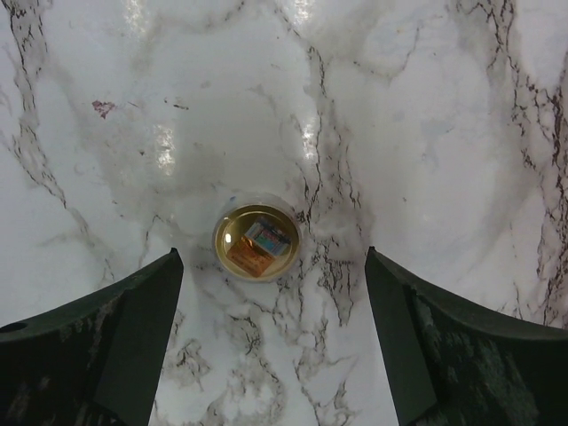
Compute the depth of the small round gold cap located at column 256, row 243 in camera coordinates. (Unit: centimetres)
15.1cm.

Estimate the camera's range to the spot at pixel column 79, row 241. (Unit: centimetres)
16.1cm.

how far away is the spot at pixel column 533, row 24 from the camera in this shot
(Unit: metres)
0.140m.

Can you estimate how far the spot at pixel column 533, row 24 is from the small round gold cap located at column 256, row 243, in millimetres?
145mm.

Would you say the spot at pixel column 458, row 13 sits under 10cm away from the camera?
No.

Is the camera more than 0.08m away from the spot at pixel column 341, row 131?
Yes.

